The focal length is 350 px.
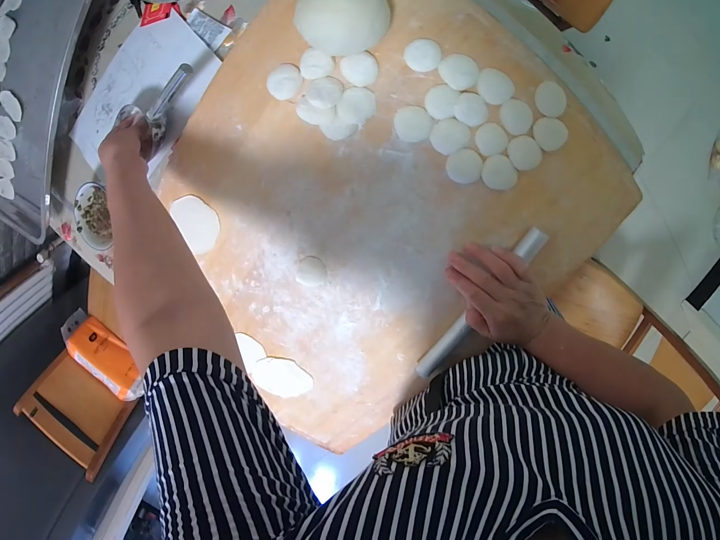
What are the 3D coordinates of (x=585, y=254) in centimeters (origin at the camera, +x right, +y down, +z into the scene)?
(30.9, -2.6, 39.8)

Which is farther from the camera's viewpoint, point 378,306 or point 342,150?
point 378,306

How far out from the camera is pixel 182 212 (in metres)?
0.429

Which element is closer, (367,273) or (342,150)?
(342,150)

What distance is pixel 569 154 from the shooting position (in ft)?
1.118

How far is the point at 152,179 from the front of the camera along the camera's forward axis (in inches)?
18.06

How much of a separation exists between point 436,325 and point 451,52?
1.162ft

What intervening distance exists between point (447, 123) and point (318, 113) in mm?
141

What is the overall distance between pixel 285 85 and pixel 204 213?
0.658 ft

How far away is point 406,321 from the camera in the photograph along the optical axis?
0.471 metres

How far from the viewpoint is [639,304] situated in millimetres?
807

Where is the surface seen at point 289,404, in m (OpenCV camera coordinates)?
(-0.128, 0.238, 0.571)

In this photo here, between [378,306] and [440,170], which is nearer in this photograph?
[440,170]

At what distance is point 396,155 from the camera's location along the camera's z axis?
1.225ft

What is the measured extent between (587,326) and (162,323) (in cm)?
104.7

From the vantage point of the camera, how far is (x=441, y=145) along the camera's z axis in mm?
362

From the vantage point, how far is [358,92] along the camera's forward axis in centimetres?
34.2

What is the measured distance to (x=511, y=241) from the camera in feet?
1.315

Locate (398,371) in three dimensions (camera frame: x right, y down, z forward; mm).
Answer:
(59, 155, 508)

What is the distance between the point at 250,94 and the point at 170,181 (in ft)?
0.551

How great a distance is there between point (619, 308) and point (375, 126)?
0.912 metres
